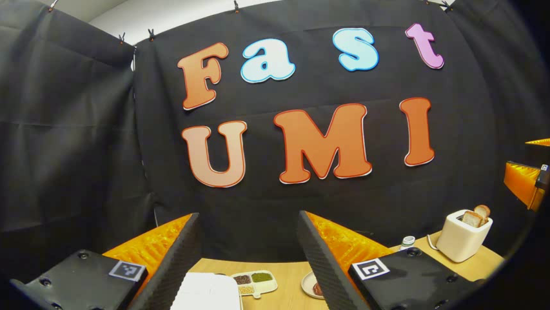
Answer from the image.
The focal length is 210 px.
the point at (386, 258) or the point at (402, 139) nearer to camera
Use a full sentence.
Between the point at (386, 258) and the point at (402, 139), the one closer to the camera is the point at (386, 258).
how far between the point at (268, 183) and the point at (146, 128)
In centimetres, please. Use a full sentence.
Going straight from the point at (268, 183) to the point at (146, 128) covers 75.4cm.
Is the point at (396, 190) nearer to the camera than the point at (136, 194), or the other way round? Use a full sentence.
Measured from the camera, the closer of the point at (136, 194) and the point at (396, 190) is the point at (396, 190).
